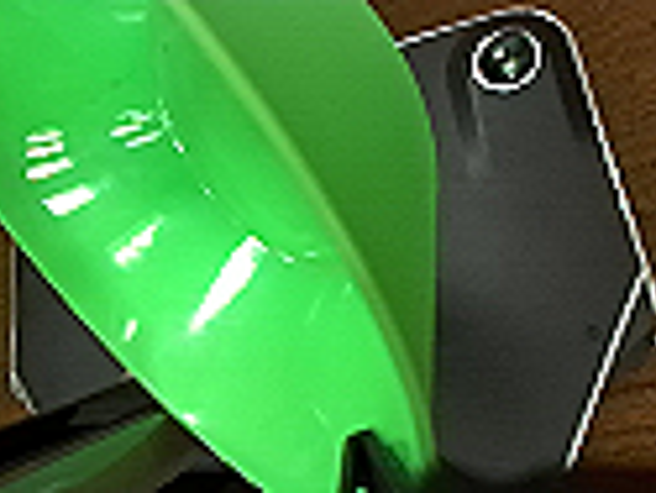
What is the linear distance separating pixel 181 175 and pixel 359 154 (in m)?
0.13

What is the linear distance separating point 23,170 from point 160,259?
0.209 ft

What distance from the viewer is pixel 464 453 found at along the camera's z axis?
37.8 centimetres

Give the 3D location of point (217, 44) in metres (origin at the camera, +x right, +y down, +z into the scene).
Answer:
(-0.018, -0.033, 0.075)

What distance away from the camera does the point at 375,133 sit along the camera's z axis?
105 mm

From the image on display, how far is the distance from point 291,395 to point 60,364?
0.48 meters

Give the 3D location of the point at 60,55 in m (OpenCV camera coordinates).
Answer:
(-0.098, -0.070, 0.170)

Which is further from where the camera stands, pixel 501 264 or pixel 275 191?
pixel 501 264

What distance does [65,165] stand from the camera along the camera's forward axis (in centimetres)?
18.9

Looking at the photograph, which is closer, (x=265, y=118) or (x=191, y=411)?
(x=265, y=118)

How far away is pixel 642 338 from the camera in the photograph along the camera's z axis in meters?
0.36

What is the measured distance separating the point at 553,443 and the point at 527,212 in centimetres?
17.8

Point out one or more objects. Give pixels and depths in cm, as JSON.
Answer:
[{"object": "bright green plastic bowl", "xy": [212, 222], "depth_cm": 20.0}]

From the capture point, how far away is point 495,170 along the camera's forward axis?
40.7 centimetres

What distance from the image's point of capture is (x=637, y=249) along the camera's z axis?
1.199 feet

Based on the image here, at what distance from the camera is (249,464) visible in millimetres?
176

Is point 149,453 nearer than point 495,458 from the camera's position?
Yes

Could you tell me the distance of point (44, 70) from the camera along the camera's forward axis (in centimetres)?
17.1
